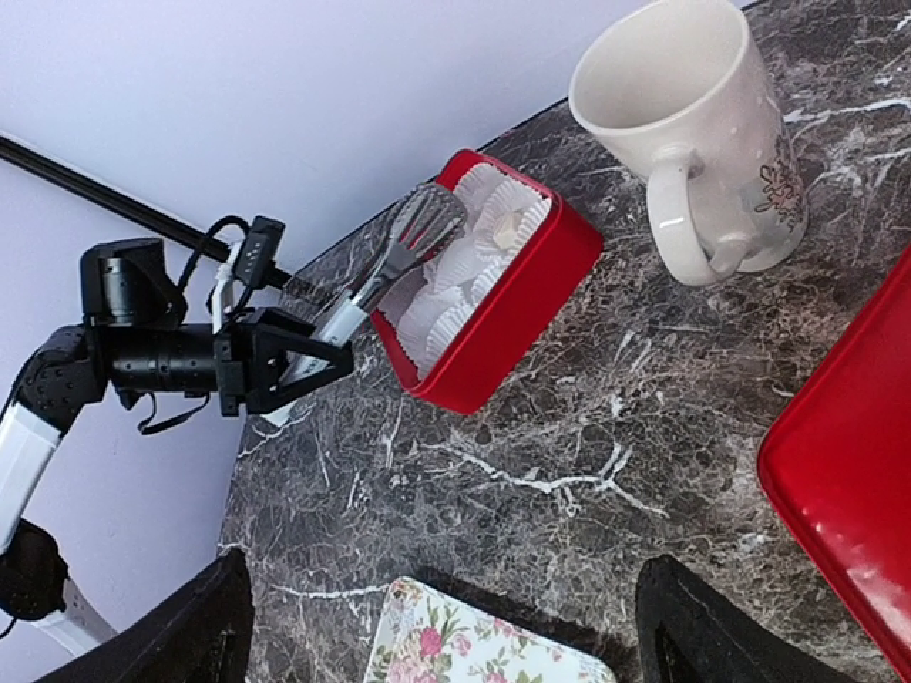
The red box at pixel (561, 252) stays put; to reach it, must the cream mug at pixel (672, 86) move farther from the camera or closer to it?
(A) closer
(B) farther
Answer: (B) farther
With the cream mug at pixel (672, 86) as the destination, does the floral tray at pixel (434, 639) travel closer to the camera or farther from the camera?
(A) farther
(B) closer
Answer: (B) closer
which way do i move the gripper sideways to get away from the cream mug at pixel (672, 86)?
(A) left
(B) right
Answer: (A) left
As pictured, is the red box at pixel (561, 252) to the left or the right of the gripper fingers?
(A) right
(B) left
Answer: (A) right
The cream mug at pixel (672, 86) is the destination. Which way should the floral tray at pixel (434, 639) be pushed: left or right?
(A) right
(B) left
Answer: (A) right
